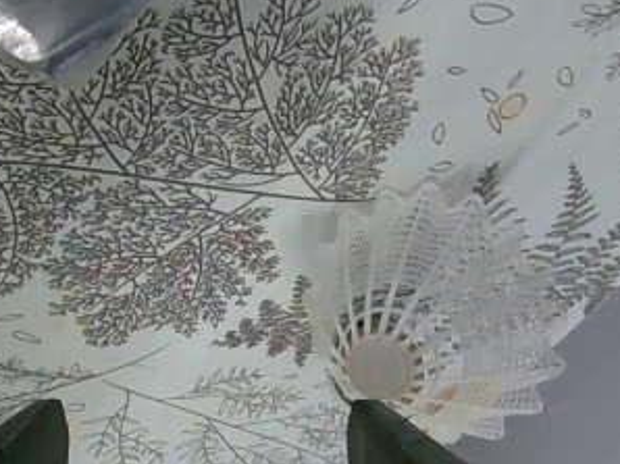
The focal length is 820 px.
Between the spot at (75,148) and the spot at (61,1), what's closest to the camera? It's the spot at (61,1).
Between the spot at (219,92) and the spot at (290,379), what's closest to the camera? It's the spot at (219,92).
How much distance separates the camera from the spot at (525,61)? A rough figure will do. Roughly 197 mm from the viewpoint.
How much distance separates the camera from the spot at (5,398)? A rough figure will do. It's about 207 mm away.
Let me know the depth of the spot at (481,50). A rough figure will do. 188 mm or so.
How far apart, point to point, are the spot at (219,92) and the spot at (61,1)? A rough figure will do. Roughly 71 mm.
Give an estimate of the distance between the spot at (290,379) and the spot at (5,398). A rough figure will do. Roughly 93 mm in a straight line.
